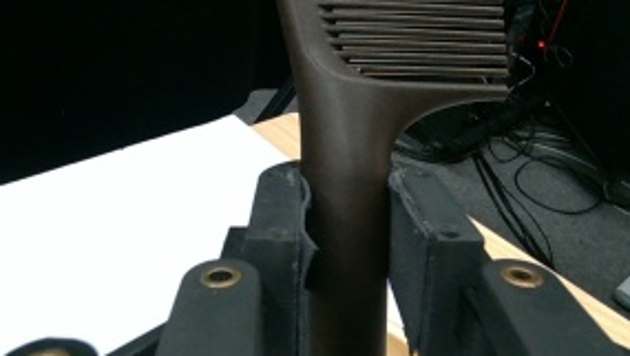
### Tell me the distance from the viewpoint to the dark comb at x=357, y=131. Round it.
4 inches.

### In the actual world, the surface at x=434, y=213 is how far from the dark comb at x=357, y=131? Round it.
1 inch.

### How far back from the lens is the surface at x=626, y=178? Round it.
66 inches.

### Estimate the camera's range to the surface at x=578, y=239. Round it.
56 inches.

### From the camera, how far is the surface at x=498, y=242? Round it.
16 inches.

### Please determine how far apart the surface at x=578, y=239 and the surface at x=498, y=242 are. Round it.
47 inches.

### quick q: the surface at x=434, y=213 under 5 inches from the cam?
Yes.

